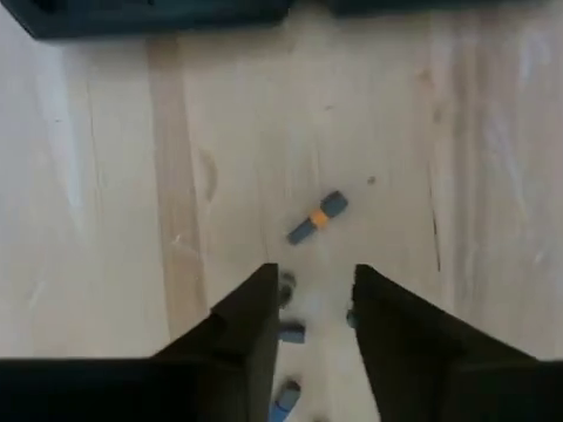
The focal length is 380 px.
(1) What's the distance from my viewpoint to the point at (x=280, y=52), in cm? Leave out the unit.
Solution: 13.1
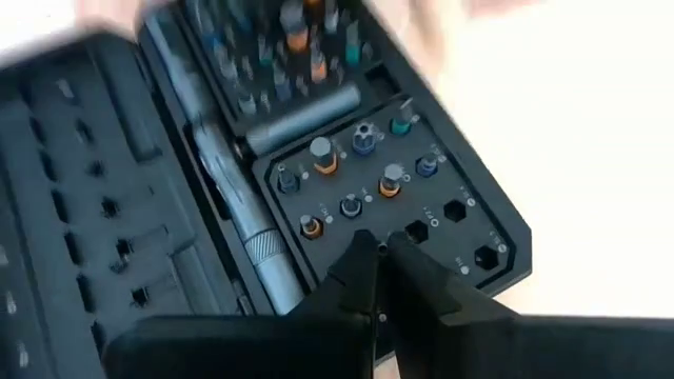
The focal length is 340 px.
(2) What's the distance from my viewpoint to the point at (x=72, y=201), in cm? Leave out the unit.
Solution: 13.4
